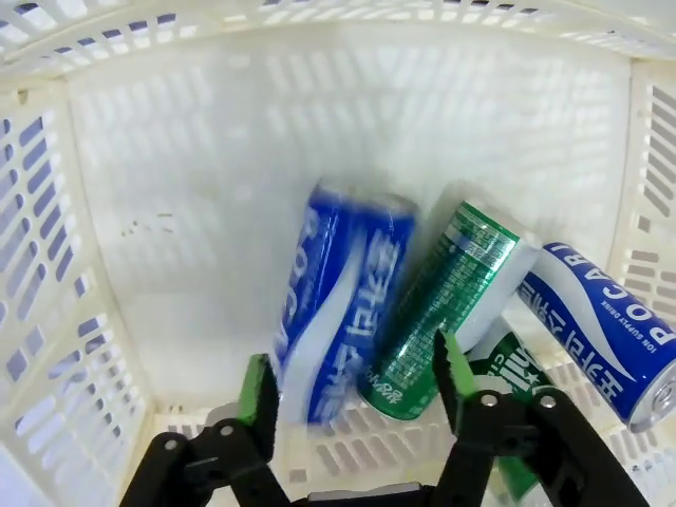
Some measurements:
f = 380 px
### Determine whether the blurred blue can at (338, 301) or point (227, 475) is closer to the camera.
point (227, 475)

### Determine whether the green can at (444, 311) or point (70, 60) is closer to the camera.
point (70, 60)

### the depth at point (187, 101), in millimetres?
177

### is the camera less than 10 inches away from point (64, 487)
yes

